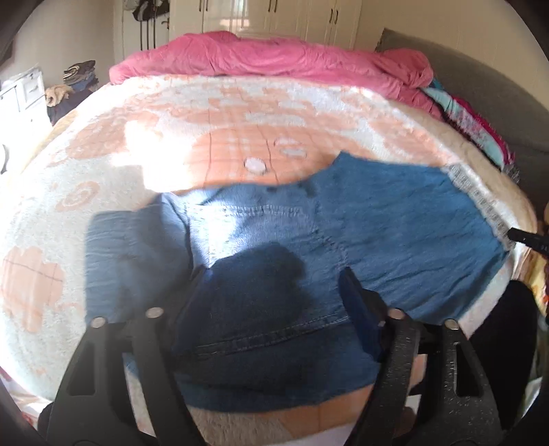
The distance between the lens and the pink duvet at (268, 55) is 617 mm.
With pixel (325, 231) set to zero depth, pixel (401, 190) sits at 55 mm.
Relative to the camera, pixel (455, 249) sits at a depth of 173 mm.
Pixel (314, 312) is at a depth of 124 mm.
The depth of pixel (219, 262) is 136 mm.
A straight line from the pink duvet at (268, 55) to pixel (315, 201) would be 735 mm long.
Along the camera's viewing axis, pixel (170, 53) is 499 mm out.
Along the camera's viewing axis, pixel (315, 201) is 190 mm out.
